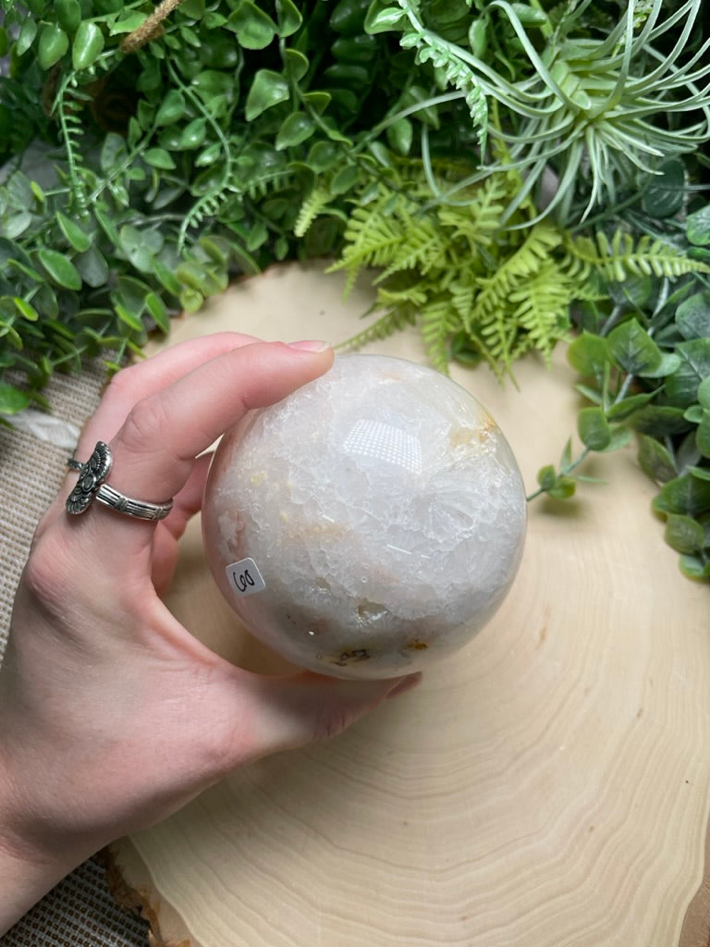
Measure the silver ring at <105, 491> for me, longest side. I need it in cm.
2.7 centimetres
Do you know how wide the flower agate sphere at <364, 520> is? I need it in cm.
7.6 centimetres
